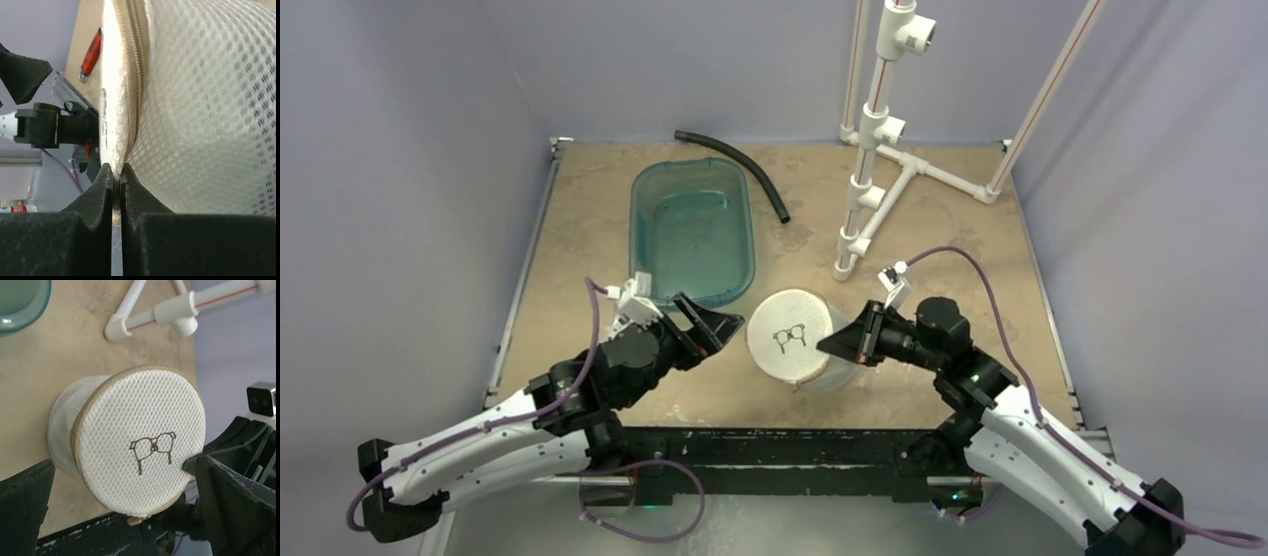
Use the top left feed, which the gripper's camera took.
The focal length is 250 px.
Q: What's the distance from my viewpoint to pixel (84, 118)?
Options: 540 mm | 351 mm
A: 540 mm
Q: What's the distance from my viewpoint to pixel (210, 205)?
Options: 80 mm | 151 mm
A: 151 mm
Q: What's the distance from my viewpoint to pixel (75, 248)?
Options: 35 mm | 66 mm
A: 35 mm
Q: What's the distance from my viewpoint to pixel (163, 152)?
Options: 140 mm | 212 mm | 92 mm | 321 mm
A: 140 mm
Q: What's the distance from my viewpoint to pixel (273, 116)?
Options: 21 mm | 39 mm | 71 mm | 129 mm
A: 129 mm
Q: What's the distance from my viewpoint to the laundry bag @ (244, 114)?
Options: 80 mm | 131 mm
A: 131 mm
